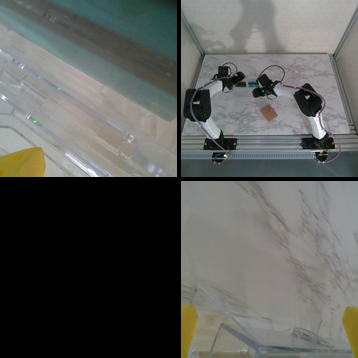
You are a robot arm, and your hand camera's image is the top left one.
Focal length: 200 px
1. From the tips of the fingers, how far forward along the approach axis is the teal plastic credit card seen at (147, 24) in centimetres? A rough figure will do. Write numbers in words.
four centimetres
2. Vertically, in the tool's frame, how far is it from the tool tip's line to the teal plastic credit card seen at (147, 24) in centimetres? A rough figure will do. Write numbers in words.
five centimetres up
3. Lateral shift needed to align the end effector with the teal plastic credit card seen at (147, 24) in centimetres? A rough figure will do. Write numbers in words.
two centimetres right
